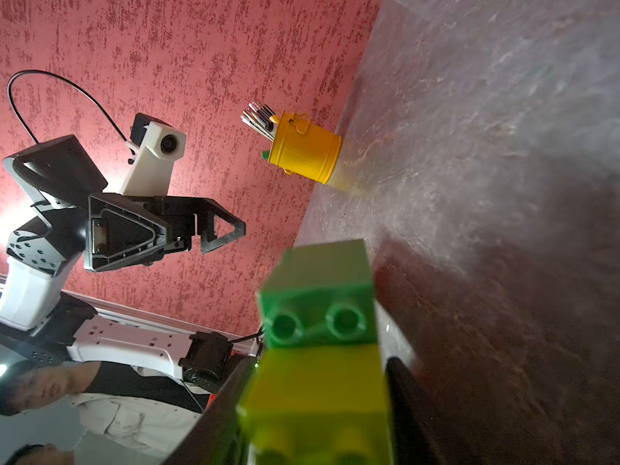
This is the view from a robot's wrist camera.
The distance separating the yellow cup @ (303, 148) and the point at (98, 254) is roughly 32.2 cm.
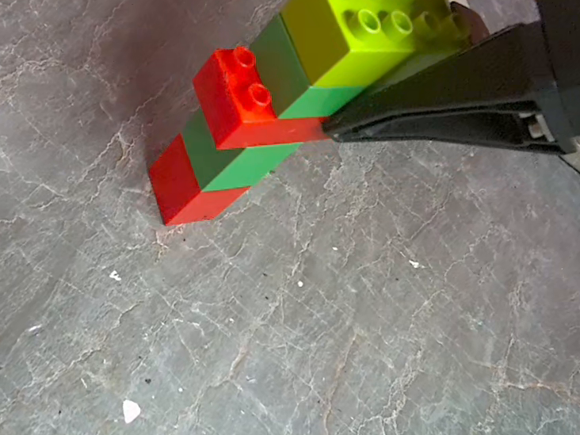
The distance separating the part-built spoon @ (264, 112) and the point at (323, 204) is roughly 15.3 cm.
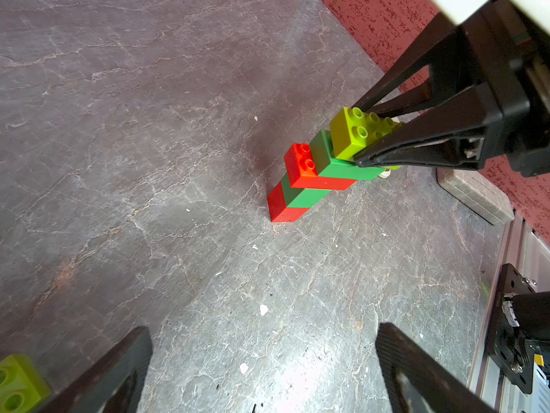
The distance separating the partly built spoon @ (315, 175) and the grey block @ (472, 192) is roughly 43.9 cm.
